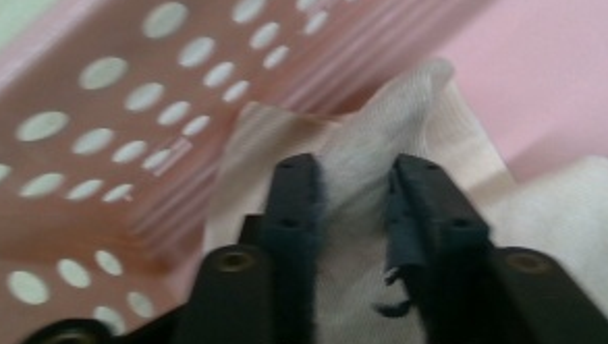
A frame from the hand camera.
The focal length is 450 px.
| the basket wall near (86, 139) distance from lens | 3.9 inches |
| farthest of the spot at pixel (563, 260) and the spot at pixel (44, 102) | the spot at pixel (563, 260) |
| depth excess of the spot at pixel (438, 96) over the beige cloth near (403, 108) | 0.8 inches |
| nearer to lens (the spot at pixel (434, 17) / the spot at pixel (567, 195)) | the spot at pixel (567, 195) |
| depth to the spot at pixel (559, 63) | 5.5 inches |
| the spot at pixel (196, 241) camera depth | 5.8 inches |
